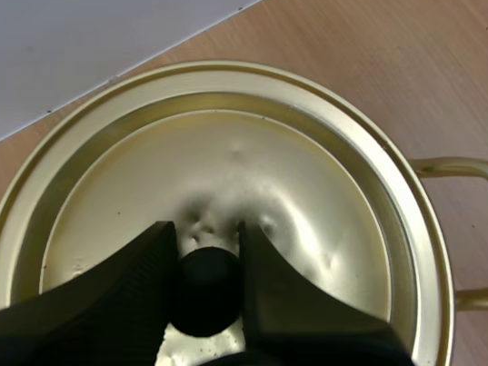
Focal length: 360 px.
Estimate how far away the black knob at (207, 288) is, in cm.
11.2
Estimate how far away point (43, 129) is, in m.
0.221
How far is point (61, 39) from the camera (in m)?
0.174
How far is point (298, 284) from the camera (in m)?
0.076
